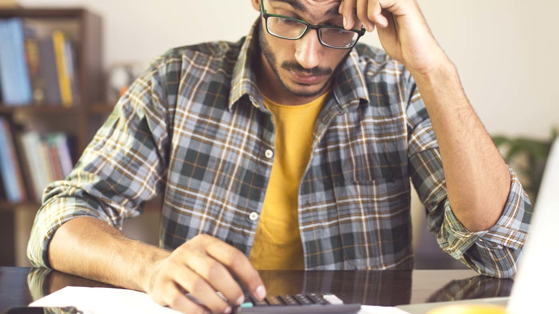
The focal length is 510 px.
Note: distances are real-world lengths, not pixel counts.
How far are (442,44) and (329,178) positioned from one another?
1303mm

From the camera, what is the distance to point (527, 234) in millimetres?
970

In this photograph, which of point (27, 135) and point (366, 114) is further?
point (27, 135)

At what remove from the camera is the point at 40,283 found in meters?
0.79

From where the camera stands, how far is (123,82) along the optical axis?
2.20 meters

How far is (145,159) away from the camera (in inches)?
46.2

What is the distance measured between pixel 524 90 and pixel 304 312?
78.6 inches

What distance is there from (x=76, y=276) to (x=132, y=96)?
19.7 inches

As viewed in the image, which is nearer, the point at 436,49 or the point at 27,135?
the point at 436,49

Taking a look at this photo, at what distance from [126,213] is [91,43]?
132cm

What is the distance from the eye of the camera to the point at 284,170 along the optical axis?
122cm

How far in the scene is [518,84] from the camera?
2.25m

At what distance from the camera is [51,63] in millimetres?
2156

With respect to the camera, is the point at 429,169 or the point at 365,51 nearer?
the point at 429,169

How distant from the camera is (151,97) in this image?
3.97ft

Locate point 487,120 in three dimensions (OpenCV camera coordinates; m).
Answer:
(0.92, -0.16, 2.27)

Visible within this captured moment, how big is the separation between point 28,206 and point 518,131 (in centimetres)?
216

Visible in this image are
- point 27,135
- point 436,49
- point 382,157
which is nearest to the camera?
point 436,49

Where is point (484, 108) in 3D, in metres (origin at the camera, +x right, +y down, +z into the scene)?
(0.90, -0.22, 2.26)

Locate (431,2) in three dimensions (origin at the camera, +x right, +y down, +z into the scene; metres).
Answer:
(0.66, -0.67, 2.21)

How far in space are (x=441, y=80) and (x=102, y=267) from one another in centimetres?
69

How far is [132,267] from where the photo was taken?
0.77 metres

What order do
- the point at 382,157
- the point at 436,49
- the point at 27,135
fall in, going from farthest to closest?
1. the point at 27,135
2. the point at 382,157
3. the point at 436,49
